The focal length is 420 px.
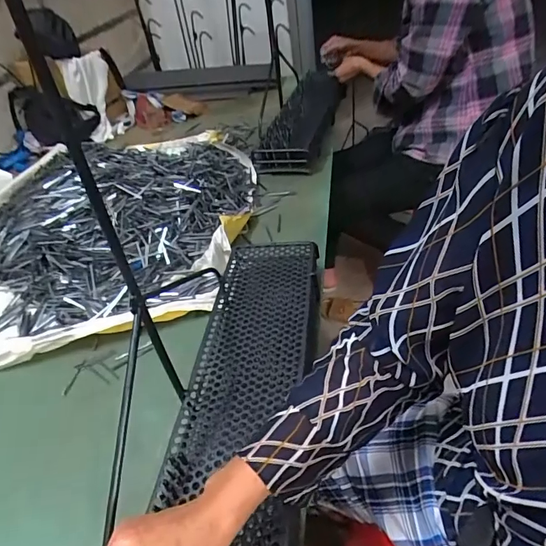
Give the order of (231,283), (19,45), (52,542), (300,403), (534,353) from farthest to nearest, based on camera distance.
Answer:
(19,45)
(231,283)
(52,542)
(300,403)
(534,353)

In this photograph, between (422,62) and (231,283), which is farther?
(422,62)

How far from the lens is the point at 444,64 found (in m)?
1.020

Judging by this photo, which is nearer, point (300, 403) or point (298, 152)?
point (300, 403)

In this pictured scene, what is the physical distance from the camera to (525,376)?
28.7 centimetres

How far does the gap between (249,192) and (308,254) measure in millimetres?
370

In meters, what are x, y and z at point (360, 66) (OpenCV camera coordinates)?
(0.279, -0.660, 1.352)

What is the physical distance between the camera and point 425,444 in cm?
49.8

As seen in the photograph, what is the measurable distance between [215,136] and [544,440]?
119.4 cm

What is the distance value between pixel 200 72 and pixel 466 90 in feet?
3.414

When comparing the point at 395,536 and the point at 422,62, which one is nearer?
the point at 395,536

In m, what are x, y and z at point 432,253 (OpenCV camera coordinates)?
(0.127, -0.016, 0.337)

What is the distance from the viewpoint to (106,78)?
1.521 m

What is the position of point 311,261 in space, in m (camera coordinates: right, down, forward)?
(0.062, -0.018, 0.682)

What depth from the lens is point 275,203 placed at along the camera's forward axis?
985mm

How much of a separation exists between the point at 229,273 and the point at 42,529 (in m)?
0.410

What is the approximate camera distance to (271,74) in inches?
59.48

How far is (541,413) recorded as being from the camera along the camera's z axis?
275 mm

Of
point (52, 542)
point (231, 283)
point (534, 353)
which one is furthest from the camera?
point (231, 283)

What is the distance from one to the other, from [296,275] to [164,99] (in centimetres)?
123.3

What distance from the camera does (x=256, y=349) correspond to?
56.9cm

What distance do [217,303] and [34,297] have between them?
386 millimetres

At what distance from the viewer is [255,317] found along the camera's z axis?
61.7 cm
